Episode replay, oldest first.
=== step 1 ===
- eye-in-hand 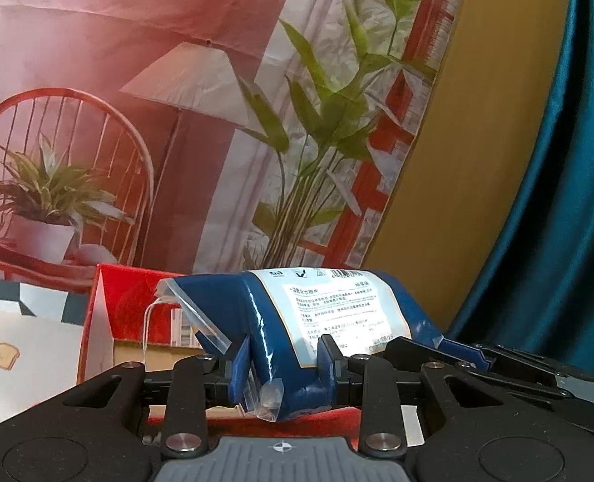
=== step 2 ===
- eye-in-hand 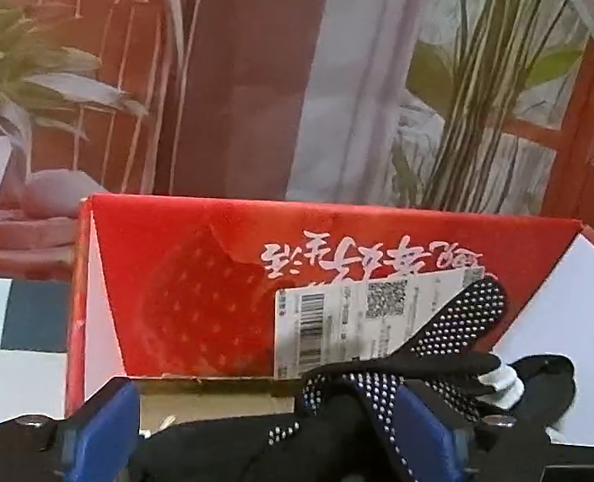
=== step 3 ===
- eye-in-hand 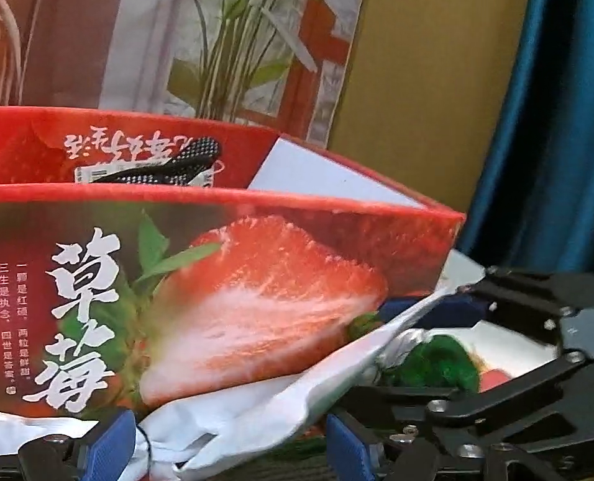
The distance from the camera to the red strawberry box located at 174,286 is 18.9 cm.
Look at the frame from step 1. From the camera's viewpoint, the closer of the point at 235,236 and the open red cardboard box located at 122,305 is the open red cardboard box located at 122,305.
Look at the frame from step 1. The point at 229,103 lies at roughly 56.6 cm from the camera.
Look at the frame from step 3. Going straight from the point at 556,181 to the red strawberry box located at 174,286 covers 64.3 cm.
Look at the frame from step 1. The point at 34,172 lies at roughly 46.7 cm from the camera.
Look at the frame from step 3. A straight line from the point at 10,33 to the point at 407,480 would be 60.7 cm long.
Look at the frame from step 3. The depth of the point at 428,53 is 77.4 cm.
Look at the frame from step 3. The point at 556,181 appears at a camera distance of 62.9 cm.
